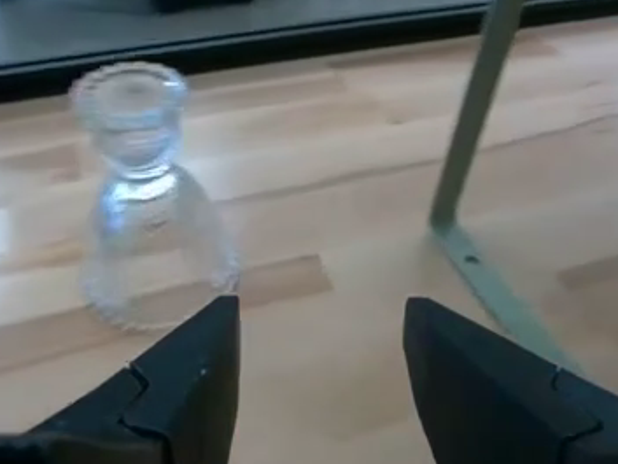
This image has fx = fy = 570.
In this picture, how far from the camera is the spot at (x=596, y=429), in cm? Tell me briefly.
Answer: Its depth is about 6.1 centimeters.
How much more distant from the viewpoint is the spot at (x=576, y=23) than the spot at (x=174, y=244), in cm? Tell me briefly.
Answer: by 19.9 centimeters
The spot at (x=11, y=419) and the spot at (x=540, y=48): which of them is farther from the lens? Tell me briefly.
Answer: It would be the spot at (x=540, y=48).
